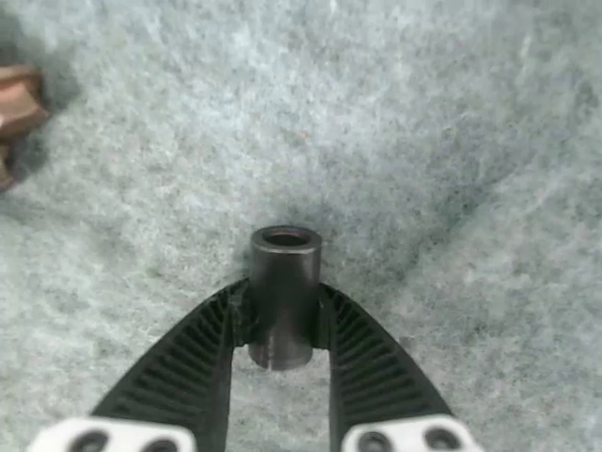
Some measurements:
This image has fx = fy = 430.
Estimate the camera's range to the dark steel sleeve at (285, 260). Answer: About 4.0 inches
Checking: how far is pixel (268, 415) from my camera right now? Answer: About 5.2 inches
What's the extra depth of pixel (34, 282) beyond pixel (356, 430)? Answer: About 1.7 inches
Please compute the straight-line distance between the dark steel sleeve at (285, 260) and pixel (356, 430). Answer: About 1.6 inches
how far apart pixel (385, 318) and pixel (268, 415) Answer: About 1.9 inches
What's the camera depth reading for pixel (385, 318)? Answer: About 4.9 inches
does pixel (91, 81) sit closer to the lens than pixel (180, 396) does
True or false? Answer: False
